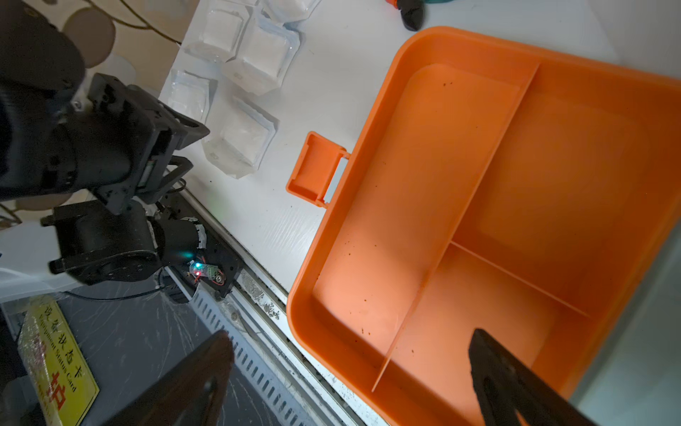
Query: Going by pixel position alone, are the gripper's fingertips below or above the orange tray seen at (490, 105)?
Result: below
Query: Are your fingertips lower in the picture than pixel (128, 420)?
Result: no
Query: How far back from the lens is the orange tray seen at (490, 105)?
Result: ~18 centimetres
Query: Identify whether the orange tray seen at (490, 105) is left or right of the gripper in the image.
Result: right
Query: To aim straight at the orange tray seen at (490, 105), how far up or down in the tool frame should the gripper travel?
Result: 7 centimetres up
